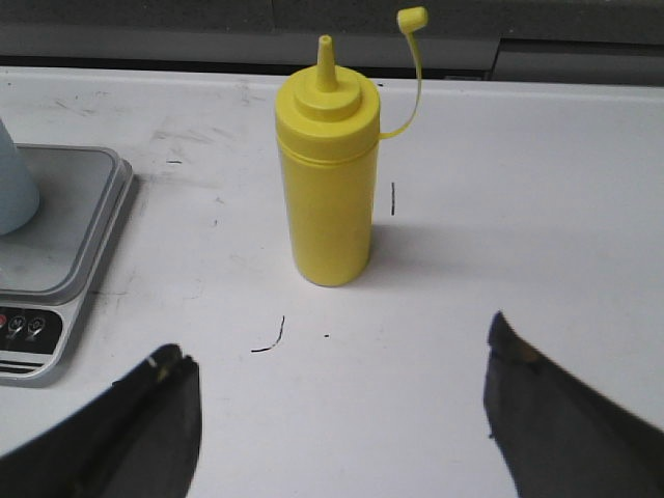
If I want the jaws centered on the bottle @ x=328, y=104 vertically in the wrist view, how far up or down do I go?
[A] 4.2 centimeters down
[B] 4.2 centimeters up
[B] 4.2 centimeters up
would 20 centimeters of forward travel leave the gripper short of the scale @ x=52, y=256
[A] Yes
[B] No
[A] Yes
How far should you strafe to line up with the scale @ x=52, y=256?
[A] 21.1 centimeters left
[B] 21.1 centimeters right
[A] 21.1 centimeters left
For the bottle @ x=328, y=104, what's the left/right correction for the gripper (centimetres)?
0.5 centimeters left.
how far is the bottle @ x=328, y=104 in front of gripper along the direction its pointing
[A] 33.7 centimeters
[B] 18.1 centimeters
[B] 18.1 centimeters
